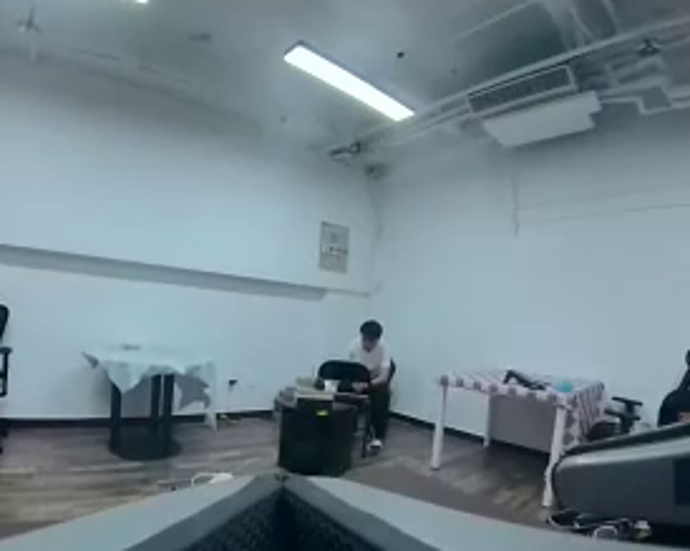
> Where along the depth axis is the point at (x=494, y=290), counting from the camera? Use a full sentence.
The depth of the point at (x=494, y=290) is 157.7 inches.
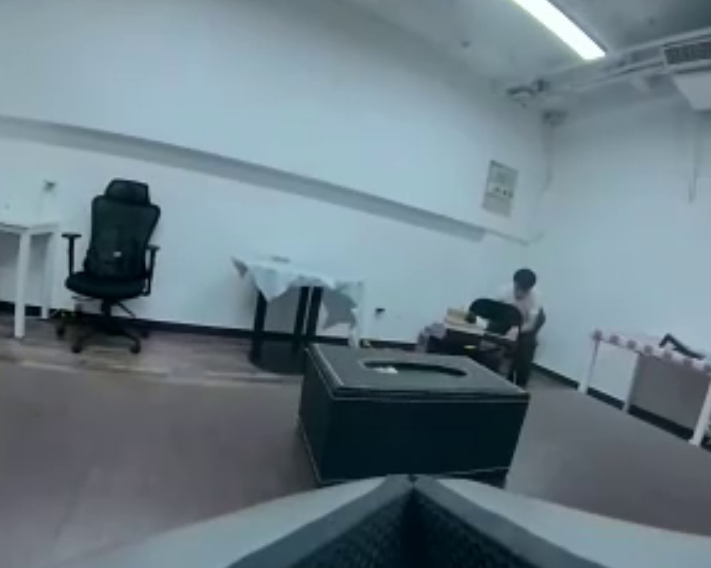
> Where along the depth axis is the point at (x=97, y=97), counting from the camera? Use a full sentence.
The depth of the point at (x=97, y=97) is 104.1 inches.
